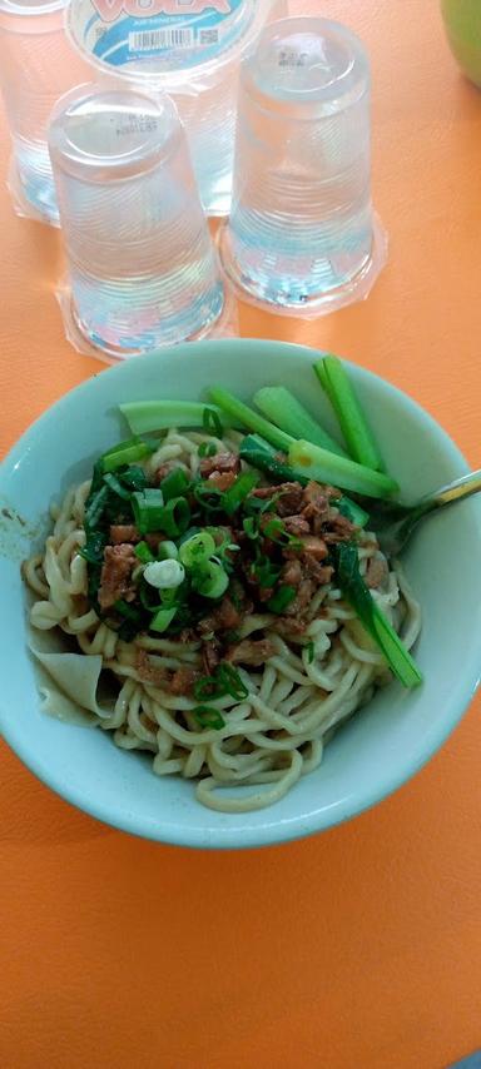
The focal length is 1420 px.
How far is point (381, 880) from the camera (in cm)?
38.0
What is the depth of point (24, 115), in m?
0.492
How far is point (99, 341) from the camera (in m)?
0.467
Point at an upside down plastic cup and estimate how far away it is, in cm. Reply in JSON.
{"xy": [305, 172], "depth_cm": 44.2}
